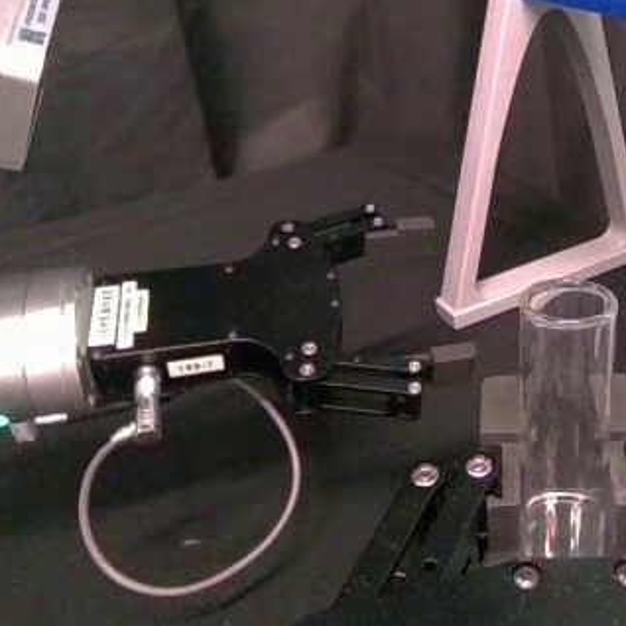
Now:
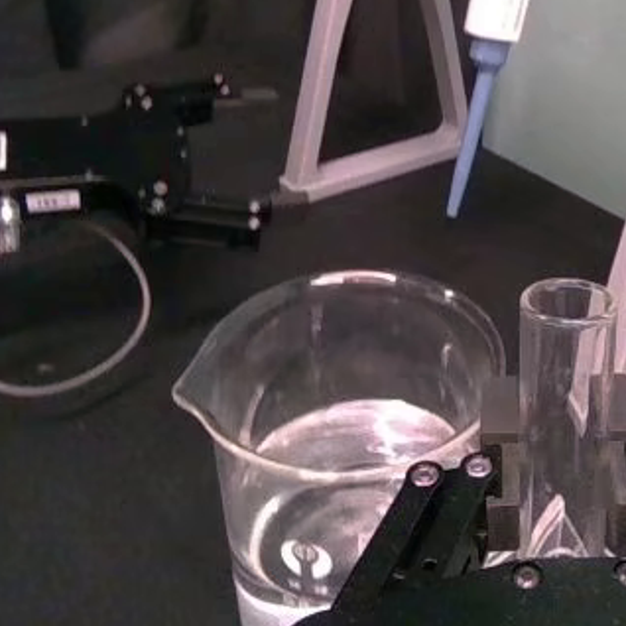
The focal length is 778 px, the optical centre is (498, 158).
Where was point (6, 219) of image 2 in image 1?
[146, 393]
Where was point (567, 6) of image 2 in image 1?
out of view
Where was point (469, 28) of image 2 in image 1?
out of view
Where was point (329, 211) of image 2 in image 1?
[492, 337]
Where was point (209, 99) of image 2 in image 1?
[361, 232]
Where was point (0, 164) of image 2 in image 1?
[142, 326]
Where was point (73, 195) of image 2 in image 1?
[217, 359]
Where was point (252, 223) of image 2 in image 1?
[413, 386]
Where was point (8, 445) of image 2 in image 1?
out of view
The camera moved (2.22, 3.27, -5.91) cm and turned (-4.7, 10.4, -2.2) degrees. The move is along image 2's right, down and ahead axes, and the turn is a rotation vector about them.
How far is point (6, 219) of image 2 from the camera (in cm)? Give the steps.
Match in image 1: (146, 393)
Lens distortion: small
With the camera's turn undone = (146, 393) rotated by (4.7, -10.4, 2.2) degrees = (-40, 329)
Disparity in y = 329 − 219 = 110 px
Pixels from centre = 329 − 158 = 171 px
Depth = (focal length × move down − pixels from centre × move ahead) / disparity = (778 × 3.27 − 171 × (-5.91)) / 110 = (2544.06 − (-1010.61)) / 110 = 3554.67 / 110 = 32.3 cm
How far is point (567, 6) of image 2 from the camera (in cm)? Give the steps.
Match in image 1: out of view, so can't triangulate
Depth by eye ≈ 92.6 cm
